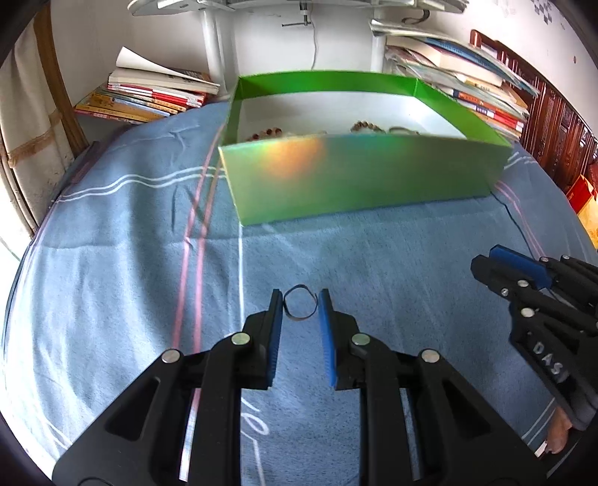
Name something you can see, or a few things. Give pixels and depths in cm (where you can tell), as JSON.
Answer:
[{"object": "green box", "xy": [359, 176], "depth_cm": 15.5}, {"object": "blue striped cloth", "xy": [112, 262], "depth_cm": 16.1}, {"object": "white lamp post", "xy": [212, 46]}, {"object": "thin dark band ring", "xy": [299, 304]}]

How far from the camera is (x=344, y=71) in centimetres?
25.2

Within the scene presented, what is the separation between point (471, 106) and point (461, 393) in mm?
479

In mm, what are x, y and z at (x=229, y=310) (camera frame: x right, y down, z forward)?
(-45, 47, 139)

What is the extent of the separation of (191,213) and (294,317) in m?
0.131

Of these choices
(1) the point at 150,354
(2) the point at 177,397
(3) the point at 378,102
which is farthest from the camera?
(3) the point at 378,102

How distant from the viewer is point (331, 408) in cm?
10.1

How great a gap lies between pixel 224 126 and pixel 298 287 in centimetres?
12.1

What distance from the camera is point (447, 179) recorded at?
0.170 metres

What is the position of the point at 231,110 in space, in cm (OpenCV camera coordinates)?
(-5.8, -10.9, 17.0)

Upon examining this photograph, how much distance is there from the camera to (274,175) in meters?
0.145

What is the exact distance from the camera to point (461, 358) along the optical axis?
0.356 ft

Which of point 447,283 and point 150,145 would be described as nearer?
point 447,283

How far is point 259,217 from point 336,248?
0.205 feet

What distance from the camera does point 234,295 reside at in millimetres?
146

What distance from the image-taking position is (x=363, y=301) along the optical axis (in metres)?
0.141

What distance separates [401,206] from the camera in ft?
0.627

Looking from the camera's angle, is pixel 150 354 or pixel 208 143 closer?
pixel 150 354
